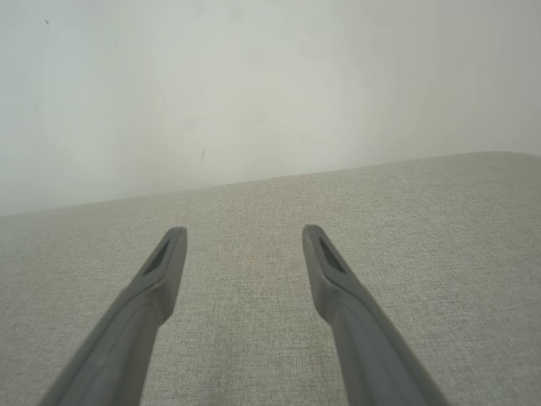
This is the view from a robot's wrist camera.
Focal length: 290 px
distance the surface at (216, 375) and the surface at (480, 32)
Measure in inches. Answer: approximately 23.0 inches
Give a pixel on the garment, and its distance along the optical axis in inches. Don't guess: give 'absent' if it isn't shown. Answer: absent
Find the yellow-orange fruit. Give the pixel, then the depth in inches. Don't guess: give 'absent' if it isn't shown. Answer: absent
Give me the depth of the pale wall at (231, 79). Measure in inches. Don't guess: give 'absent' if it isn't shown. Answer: approximately 19.1 inches
